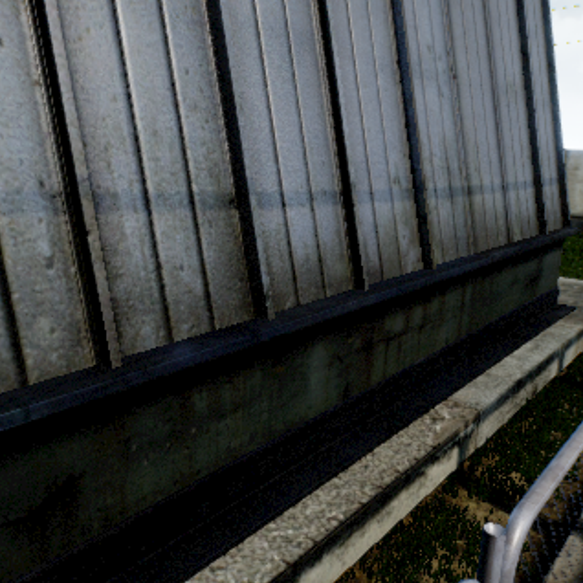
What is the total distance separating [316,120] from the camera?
17.8 ft

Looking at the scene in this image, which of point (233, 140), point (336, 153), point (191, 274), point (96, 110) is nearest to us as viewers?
point (96, 110)

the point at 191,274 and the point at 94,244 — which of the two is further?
the point at 191,274

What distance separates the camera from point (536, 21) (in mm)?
10616

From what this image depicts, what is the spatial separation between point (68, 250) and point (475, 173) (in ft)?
20.6

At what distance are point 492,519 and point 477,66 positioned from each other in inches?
238

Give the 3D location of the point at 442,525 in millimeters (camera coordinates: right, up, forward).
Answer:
(1403, -2183, 5465)

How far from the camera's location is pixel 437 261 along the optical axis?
7.16 meters

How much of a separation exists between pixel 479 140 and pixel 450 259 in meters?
2.05

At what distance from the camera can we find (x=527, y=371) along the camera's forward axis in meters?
8.06

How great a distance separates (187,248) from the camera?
4.15 meters

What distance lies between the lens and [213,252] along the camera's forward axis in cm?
434

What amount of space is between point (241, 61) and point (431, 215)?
131 inches

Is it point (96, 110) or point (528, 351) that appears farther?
point (528, 351)

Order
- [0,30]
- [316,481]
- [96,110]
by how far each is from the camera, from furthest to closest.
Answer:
[316,481], [96,110], [0,30]

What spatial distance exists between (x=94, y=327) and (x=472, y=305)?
5956 mm

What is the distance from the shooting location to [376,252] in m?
6.10

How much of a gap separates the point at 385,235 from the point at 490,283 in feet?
10.0

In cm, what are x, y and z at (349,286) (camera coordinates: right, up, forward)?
(55, 4, 568)

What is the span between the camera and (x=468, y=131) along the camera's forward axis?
318 inches

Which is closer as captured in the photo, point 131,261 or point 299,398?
point 131,261

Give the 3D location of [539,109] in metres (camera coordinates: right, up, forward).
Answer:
(4.35, 3.19, 10.53)

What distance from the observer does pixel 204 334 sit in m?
4.19
